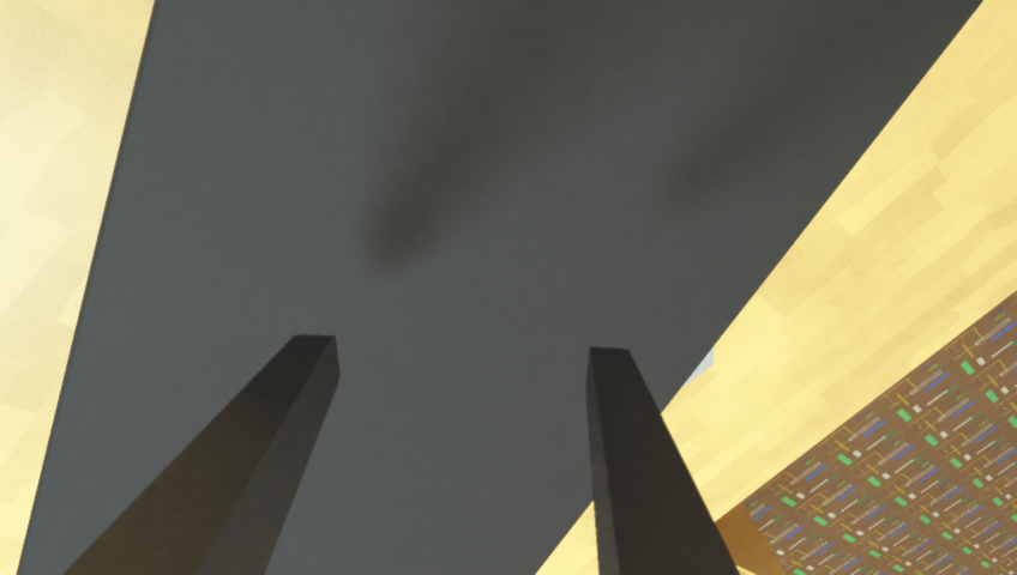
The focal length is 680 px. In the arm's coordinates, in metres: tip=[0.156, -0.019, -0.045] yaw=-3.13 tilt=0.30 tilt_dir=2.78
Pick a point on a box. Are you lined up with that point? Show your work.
Box: pixel (447, 243)
Going straight down, the gripper lands at: (441, 282)
Error right in the picture ≈ 0.001 m
Error up in the picture ≈ 0.008 m
Picture right, in the arm's axes = (cos(yaw), sin(yaw)) = (cos(-3.13), sin(-3.13)) = (-1.000, -0.012)
Picture up, in the arm's axes = (-sin(yaw), cos(yaw)) = (0.012, -1.000)
Move = error right * picture right + error up * picture up = 0.001 * (-1.000, -0.012) + 0.008 * (0.012, -1.000) = (-0.001, -0.008) m
Target = tip + move = (0.156, -0.019) + (-0.001, -0.008) = (0.155, -0.027) m
Distance to move = sqrt((-0.001)^2 + (-0.008)^2) = 0.008 m
Lined up (within 0.02 m)? 0.008 < 0.02, so yes
